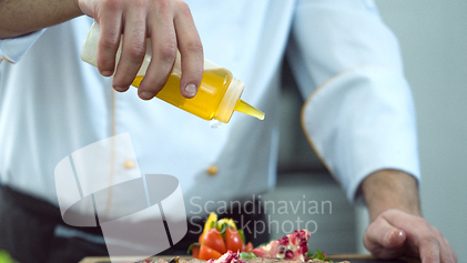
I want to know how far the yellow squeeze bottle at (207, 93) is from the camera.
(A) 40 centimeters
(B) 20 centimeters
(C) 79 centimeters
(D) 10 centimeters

C

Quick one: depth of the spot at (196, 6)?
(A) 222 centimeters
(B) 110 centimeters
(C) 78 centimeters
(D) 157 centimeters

B

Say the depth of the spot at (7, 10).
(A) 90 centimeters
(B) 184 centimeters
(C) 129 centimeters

A

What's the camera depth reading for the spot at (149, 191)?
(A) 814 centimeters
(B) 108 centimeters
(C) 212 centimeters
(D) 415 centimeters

B

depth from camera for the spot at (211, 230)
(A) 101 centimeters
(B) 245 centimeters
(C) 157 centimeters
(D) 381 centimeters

A

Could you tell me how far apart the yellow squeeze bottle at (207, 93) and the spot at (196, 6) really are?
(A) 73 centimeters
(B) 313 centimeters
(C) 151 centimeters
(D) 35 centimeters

D

